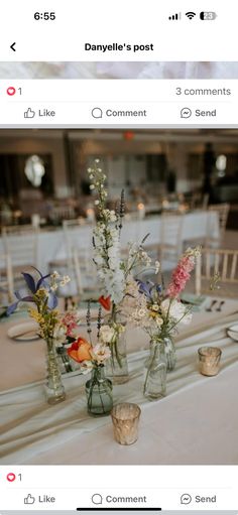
The gold votive candle holder at (125, 422) is roughly 2 in across.
In real life, the gold votive candle holder at (125, 422) is about 3 in long.
The overall length of the flower arrangement at (114, 262) works out to 17 in.
Between the banquet chair at (170, 239) and the gold votive candle holder at (125, 422), the lens is nearest to the gold votive candle holder.
End to end, the clear glass vase at (53, 375) spans about 6 in.
